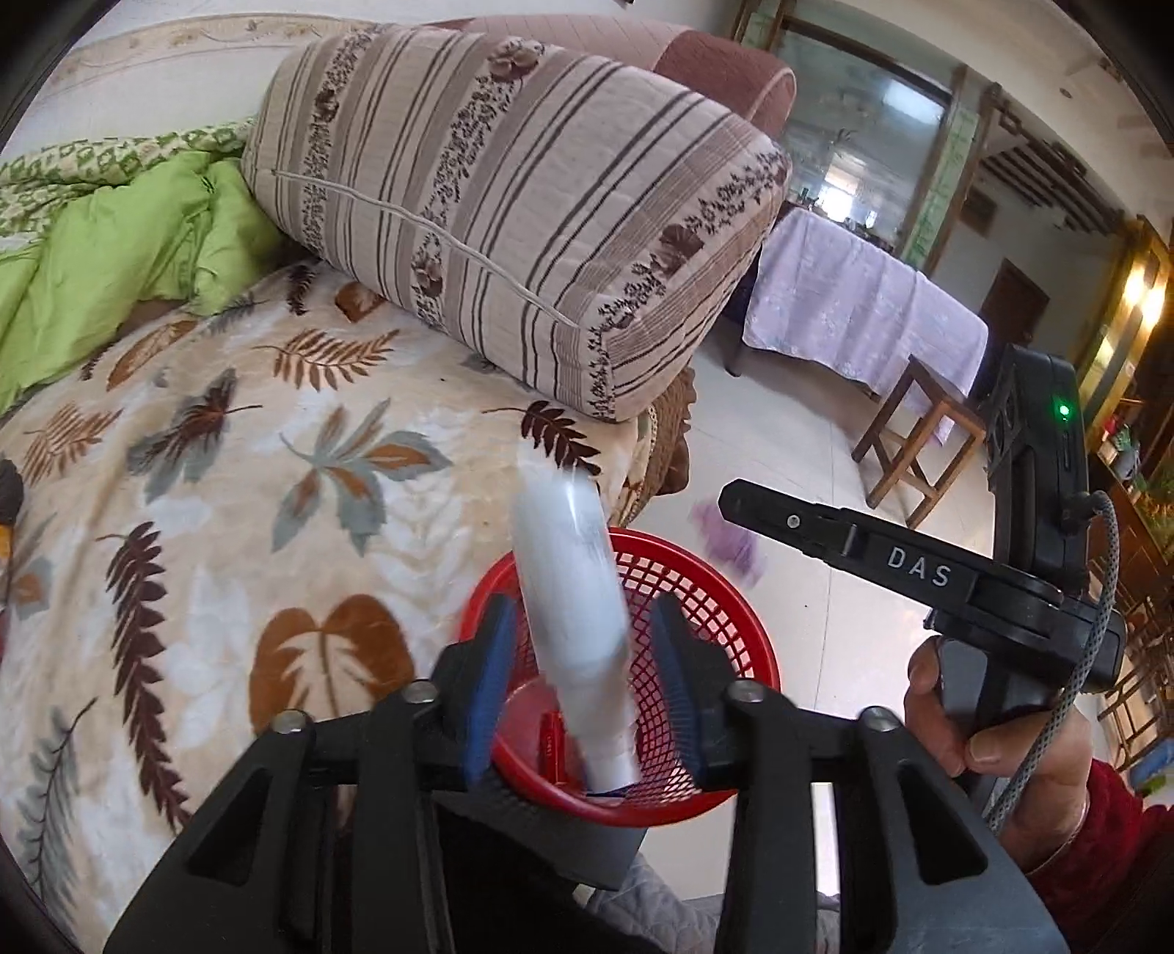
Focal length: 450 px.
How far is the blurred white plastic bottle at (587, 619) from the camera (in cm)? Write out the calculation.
Real size ≈ 2.6 cm
Opposite edges: (530, 632), (627, 611)
Size in the image = √((627 - 530)² + (632 - 611)²) = 99 px
Depth = focal length × real size / size in the image = 450 × 2.6 / 99 = 11.8 cm
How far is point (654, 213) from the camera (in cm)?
30.3
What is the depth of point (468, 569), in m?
0.29
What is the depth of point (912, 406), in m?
1.35
